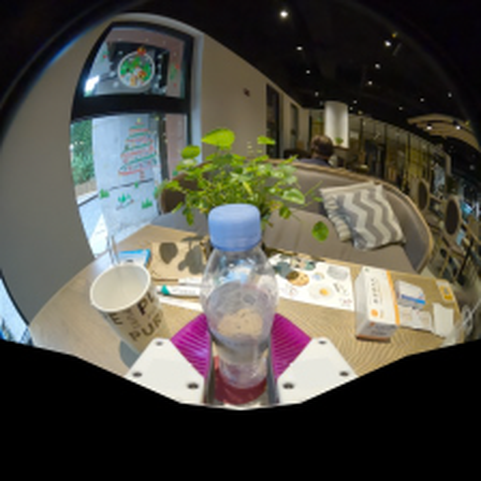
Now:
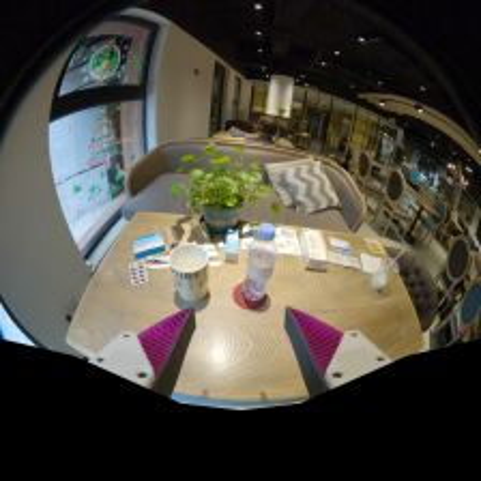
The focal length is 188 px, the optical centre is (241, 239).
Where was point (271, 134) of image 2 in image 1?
[327, 156]
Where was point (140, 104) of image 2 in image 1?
[184, 118]
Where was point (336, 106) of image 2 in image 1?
[390, 134]
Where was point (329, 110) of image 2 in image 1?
[384, 141]
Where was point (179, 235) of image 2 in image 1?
[170, 256]
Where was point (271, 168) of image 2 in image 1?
[327, 193]
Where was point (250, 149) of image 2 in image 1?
[303, 170]
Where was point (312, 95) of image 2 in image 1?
[367, 124]
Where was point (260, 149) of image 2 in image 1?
[315, 170]
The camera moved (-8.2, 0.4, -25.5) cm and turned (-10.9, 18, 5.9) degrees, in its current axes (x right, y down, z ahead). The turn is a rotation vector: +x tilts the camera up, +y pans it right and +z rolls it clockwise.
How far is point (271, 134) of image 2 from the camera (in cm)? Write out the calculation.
Match in image 1: (327, 156)
Lens distortion: too large to triangulate
Depth ~ 152.8 cm
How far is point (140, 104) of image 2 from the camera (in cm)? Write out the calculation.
Match in image 1: (184, 118)
Lens distortion: too large to triangulate
Depth ~ 118.1 cm
